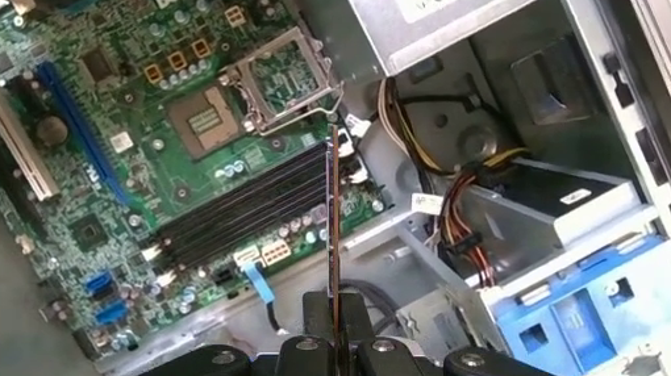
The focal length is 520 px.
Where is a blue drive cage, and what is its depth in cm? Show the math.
Position in the image: (621, 293)
Endpoints: (574, 265), (619, 353)
Apparent span = sqrt((619 - 574)^2 + (353 - 265)^2) = 99 px
True span: about 4.3 cm
Distance = focal length * true span / apparent span = 520 * 4.3 / 99 = 22.6 cm
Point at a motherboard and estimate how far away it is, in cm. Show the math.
Position in the image: (140, 125)
Endpoints: (5, 220), (318, 49)
Apparent span = sqrt((318 - 5)^2 + (220 - 49)^2) = 357 px
True span: about 24.9 cm
Distance = focal length * true span / apparent span = 520 * 24.9 / 357 = 36.3 cm
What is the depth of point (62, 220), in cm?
36.7
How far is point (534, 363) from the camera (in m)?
0.23
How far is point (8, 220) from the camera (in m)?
0.36
